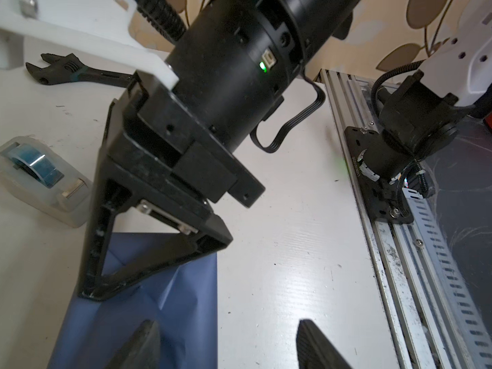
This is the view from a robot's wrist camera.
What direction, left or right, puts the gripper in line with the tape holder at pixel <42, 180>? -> Left
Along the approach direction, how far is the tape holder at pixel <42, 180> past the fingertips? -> Roughly 18 centimeters
